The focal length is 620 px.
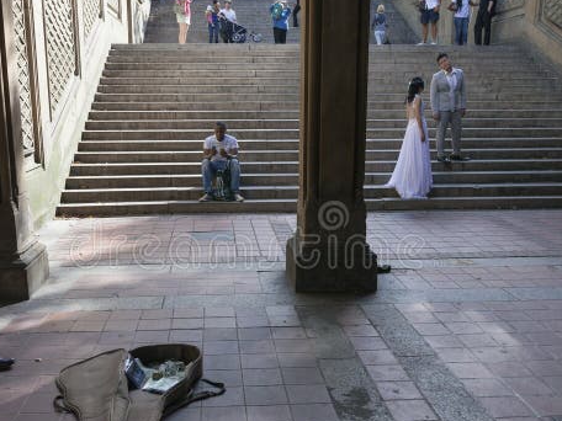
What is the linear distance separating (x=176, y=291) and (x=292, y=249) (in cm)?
116

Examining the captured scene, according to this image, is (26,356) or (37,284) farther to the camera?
(37,284)

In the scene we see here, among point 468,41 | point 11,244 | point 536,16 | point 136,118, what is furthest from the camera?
point 468,41

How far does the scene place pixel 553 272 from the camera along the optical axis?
6398 mm

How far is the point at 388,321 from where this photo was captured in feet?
16.3

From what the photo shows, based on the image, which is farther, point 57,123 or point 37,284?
point 57,123

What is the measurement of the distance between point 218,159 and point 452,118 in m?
4.22

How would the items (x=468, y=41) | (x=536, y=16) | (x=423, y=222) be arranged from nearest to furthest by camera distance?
(x=423, y=222), (x=536, y=16), (x=468, y=41)

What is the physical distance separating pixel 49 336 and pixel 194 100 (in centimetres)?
887

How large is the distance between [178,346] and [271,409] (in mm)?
873

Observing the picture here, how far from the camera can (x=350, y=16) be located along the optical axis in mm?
5440

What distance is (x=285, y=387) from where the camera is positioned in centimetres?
382

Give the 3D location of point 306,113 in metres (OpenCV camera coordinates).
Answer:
(0.22, -0.87, 5.64)

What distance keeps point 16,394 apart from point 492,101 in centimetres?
1205

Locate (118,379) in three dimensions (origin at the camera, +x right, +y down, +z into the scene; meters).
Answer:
(-0.97, 1.01, 3.63)

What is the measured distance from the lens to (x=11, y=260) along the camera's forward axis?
5.42 m

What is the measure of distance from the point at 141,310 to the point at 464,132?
896cm

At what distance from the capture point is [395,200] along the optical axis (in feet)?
32.8

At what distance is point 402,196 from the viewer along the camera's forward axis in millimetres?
10064

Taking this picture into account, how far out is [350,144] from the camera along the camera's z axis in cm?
564

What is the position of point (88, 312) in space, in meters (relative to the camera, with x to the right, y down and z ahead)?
(-1.62, 0.86, 5.11)

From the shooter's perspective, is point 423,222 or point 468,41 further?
point 468,41

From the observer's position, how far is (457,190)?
10333mm
